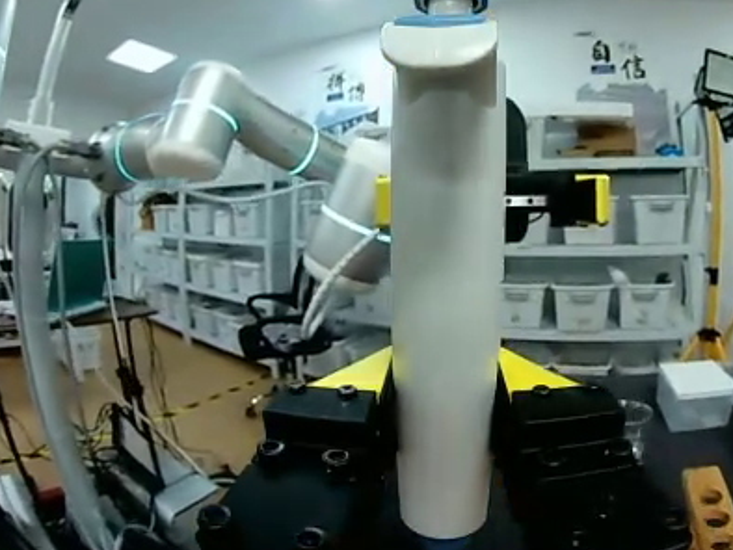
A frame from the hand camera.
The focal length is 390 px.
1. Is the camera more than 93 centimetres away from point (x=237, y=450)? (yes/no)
Yes
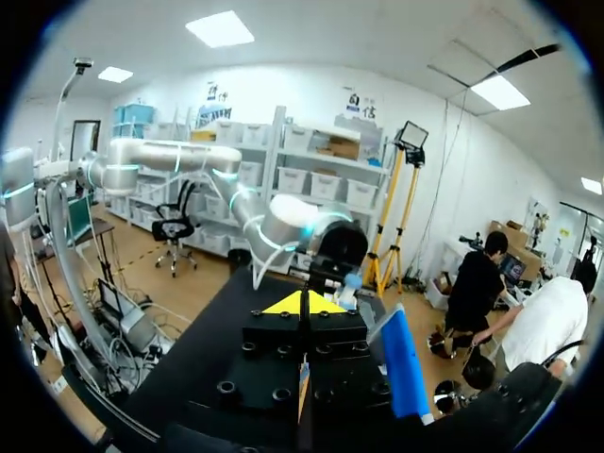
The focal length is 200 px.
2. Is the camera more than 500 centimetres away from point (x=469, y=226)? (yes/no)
No
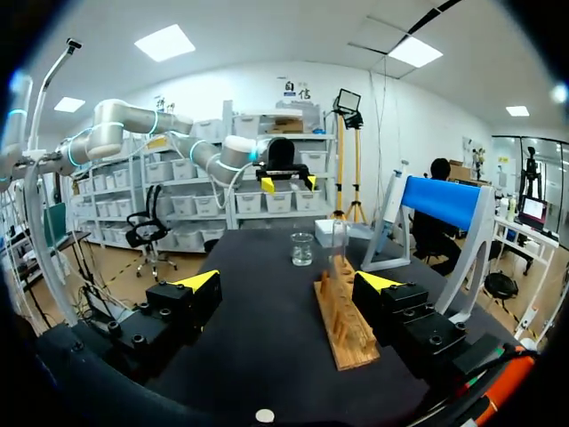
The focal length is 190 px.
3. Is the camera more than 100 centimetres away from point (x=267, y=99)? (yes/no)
Yes
